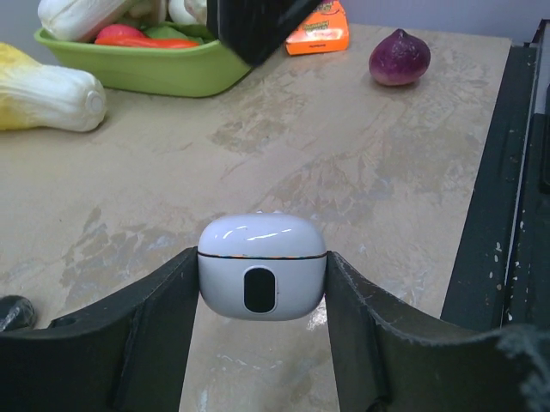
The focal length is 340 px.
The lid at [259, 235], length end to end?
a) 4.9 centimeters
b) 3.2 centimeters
a
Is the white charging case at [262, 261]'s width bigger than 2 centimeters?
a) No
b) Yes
b
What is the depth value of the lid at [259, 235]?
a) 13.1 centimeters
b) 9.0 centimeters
a
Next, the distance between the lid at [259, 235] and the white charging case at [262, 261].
1.0 centimeters
